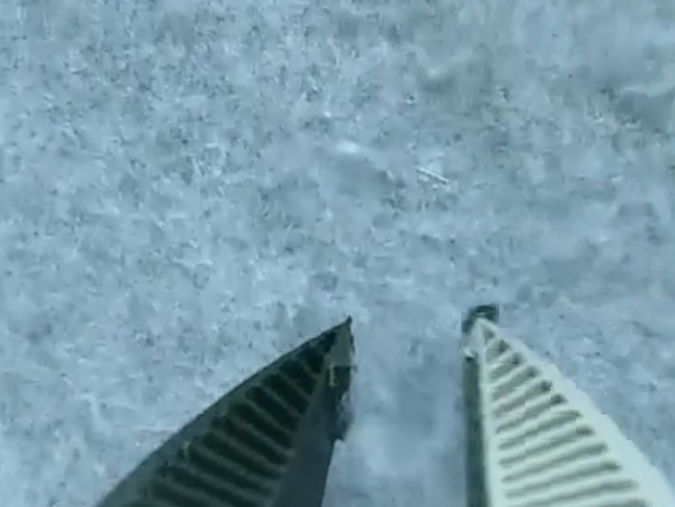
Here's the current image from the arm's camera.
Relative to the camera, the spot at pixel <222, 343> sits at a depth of 15 cm.
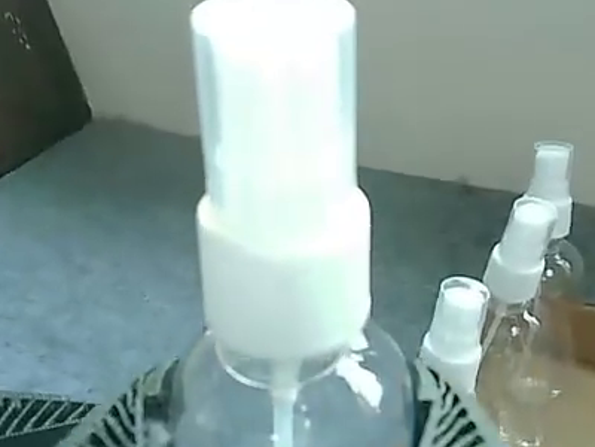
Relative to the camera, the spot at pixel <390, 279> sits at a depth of 47 cm.
